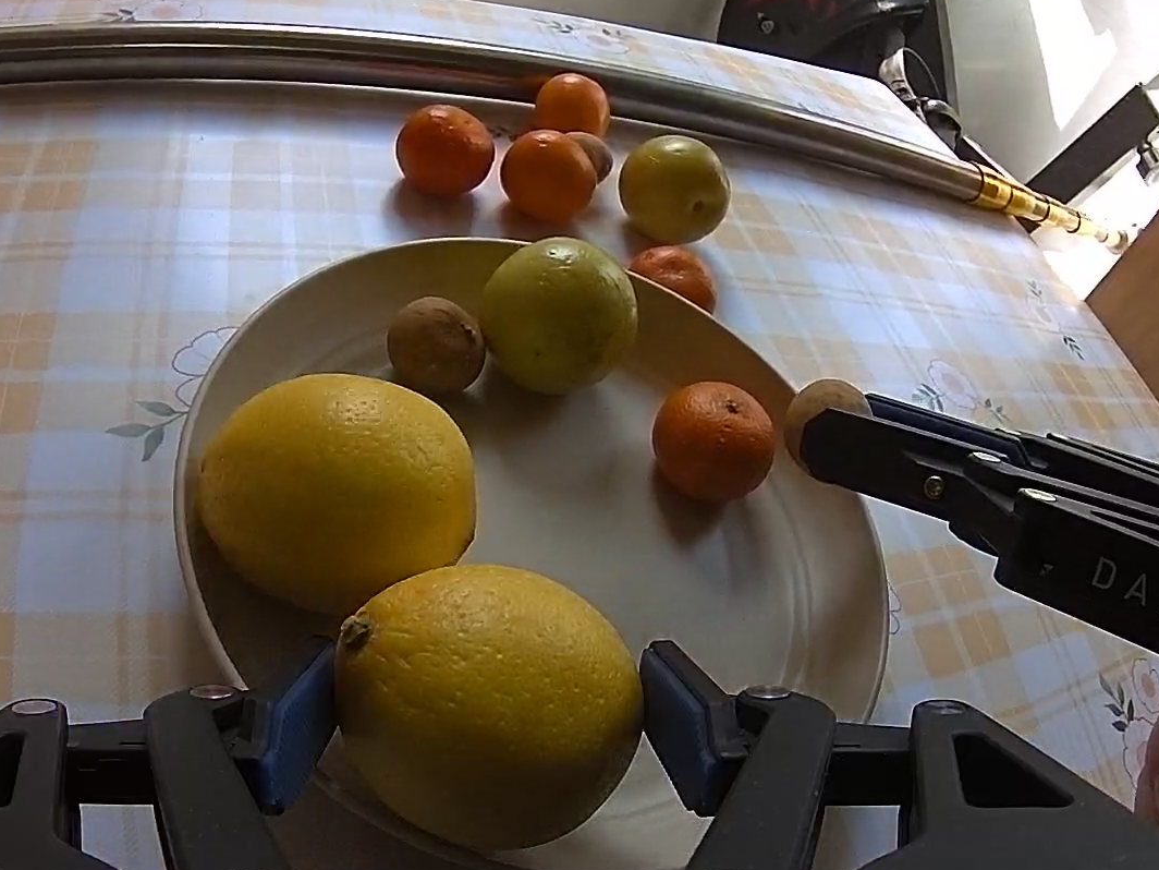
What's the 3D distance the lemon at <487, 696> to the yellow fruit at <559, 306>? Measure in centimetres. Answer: 13.6 centimetres
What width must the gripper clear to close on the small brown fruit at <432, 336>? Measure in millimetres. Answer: 27 millimetres
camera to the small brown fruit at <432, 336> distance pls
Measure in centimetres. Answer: 22.6 centimetres
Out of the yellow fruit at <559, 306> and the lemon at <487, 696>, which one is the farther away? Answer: The yellow fruit
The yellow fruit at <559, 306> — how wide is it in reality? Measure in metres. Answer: 0.046 metres
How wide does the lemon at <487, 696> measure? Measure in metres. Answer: 0.050 metres
